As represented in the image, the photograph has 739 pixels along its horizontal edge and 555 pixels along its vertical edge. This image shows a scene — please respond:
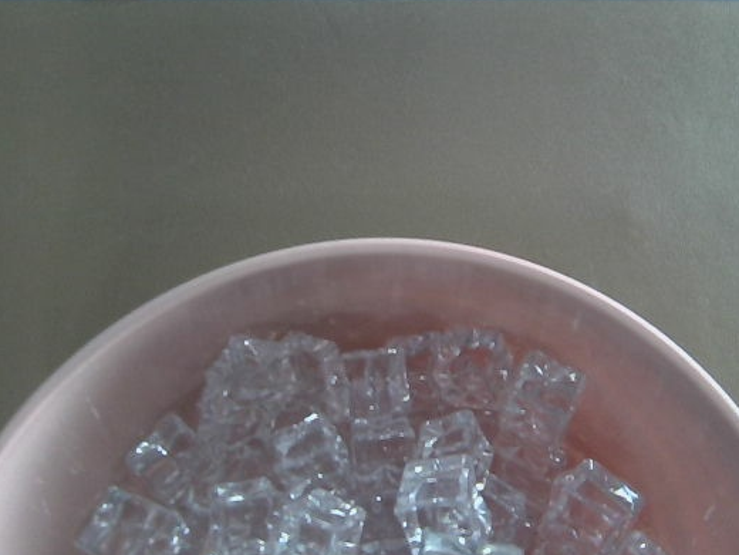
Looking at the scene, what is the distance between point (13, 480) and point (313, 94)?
162 mm

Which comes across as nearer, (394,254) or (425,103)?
(394,254)

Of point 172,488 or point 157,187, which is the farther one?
point 157,187

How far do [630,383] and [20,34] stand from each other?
0.246 meters

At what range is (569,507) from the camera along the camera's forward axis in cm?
20.2

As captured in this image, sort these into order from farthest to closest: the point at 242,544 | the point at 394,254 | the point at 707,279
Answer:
the point at 707,279 → the point at 242,544 → the point at 394,254

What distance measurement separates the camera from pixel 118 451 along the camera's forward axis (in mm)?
190

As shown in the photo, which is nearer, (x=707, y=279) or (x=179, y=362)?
(x=179, y=362)

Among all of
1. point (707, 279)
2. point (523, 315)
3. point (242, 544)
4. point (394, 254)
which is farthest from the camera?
point (707, 279)

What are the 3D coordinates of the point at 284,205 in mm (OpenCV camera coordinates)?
(-32, -27, 249)

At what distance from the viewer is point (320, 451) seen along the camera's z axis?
197 mm

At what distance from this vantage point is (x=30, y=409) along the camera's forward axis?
14.5cm

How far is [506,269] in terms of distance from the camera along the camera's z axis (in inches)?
5.75

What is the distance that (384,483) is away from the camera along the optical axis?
0.642 ft

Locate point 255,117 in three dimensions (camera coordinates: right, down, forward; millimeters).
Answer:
(-43, -60, 251)

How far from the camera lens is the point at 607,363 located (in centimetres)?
16.6

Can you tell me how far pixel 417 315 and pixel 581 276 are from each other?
8.8cm

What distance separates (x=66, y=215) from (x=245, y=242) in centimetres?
6.6

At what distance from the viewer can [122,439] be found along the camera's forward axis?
0.188 metres

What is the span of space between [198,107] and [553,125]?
5.33 inches

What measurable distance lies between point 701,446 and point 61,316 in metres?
0.215

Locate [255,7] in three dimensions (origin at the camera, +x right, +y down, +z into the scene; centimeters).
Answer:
(-4.4, -10.3, 25.3)

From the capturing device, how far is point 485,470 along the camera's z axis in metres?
0.200
